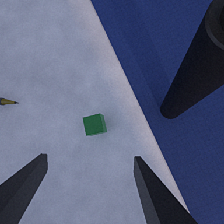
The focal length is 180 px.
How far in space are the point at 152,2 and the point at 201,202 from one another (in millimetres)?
964

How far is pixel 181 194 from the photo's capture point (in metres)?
0.791

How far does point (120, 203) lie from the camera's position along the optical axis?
22.6 centimetres

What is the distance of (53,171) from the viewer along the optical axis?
0.809ft

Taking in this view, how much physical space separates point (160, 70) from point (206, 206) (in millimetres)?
617

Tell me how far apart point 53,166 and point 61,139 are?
38 millimetres

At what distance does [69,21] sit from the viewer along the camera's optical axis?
27.7cm

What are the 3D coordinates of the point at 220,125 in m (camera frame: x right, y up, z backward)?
(0.466, -0.059, -0.804)

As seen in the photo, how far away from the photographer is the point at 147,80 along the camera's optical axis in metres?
0.887

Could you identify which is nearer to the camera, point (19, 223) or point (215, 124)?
point (19, 223)

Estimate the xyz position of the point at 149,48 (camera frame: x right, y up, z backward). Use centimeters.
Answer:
(18.5, 31.5, -91.0)

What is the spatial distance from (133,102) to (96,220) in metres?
0.156

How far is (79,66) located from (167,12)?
84.9 centimetres

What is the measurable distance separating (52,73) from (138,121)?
0.475 feet

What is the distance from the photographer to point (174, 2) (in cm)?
92.2

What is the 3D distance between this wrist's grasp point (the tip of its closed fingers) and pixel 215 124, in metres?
0.819

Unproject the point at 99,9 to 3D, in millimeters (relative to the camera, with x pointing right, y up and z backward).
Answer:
(-68, 555, -990)

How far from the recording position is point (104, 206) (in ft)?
0.751

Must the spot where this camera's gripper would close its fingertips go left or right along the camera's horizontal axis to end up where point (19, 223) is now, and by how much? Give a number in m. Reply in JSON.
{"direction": "left", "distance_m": 0.110}

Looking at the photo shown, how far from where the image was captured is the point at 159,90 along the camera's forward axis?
2.857ft

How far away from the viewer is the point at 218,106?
0.817m
